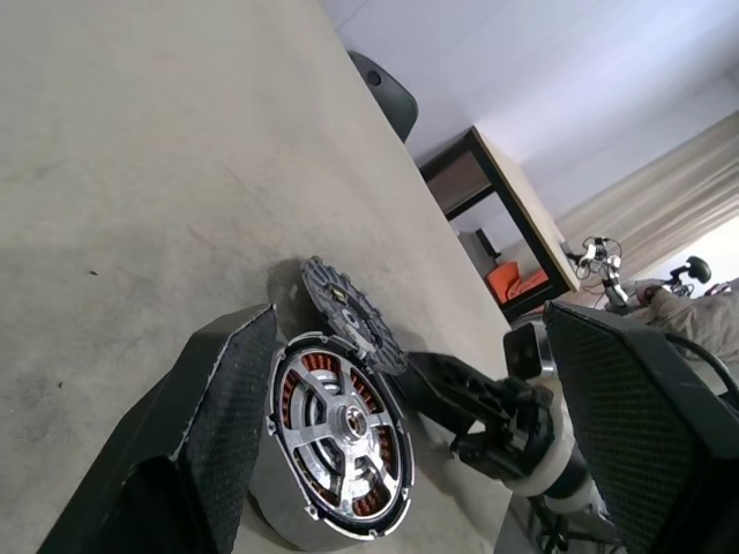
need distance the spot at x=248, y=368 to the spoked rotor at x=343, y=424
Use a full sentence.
A straight line from the spot at x=248, y=368 to the spoked rotor at x=343, y=424 would be 12.8 cm long.

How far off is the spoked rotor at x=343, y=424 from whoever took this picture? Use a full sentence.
From the lens, the spoked rotor at x=343, y=424 is about 20.3 cm away.

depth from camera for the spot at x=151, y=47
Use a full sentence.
The range from the camera to the spot at x=151, y=47 is 26.9 cm.

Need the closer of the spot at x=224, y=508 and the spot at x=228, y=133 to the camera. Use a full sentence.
Depth-wise, of the spot at x=224, y=508 and the spot at x=228, y=133, the nearer is the spot at x=224, y=508.

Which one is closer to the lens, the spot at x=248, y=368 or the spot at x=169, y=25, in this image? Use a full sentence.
When the spot at x=248, y=368 and the spot at x=169, y=25 are compared by distance to the camera, the closer is the spot at x=248, y=368.

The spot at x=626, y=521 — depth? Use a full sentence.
Seen from the camera, the spot at x=626, y=521 lies at a depth of 7.4 cm.

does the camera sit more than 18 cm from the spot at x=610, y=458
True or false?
False

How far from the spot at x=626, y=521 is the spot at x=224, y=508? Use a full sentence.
Taking depth into account, the spot at x=224, y=508 and the spot at x=626, y=521 are 6.6 cm apart.

